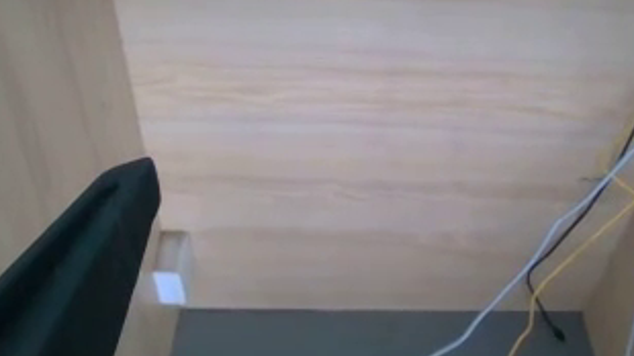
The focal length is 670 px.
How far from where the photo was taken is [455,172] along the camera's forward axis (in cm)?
96.8

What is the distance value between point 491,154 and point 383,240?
0.733ft

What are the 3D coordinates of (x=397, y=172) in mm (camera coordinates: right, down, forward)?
(116, -4, 969)

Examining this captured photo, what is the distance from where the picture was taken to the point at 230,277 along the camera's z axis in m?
1.12

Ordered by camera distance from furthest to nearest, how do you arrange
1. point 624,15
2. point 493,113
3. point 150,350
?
point 150,350 > point 493,113 > point 624,15

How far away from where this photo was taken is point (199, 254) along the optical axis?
3.563ft

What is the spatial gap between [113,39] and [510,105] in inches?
19.13

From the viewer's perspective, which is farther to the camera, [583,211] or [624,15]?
[583,211]

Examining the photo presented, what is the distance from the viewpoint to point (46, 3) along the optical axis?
24.37 inches

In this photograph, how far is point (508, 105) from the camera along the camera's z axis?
886mm

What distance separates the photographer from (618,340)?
1048 mm

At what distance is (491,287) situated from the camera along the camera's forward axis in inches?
44.93

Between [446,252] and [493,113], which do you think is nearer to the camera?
[493,113]

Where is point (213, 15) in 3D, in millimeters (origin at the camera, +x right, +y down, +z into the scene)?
(-113, -181, 807)

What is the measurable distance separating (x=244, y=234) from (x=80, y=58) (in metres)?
0.42

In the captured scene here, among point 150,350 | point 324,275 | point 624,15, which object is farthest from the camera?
point 324,275

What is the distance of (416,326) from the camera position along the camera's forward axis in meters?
1.16

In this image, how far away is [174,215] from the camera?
103.0cm

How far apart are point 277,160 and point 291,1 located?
0.24 meters

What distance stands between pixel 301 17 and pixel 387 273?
1.562ft

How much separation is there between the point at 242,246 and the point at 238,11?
0.40 metres

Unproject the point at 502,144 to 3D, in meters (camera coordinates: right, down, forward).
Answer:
(0.254, -0.043, 0.931)

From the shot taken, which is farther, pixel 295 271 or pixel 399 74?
pixel 295 271
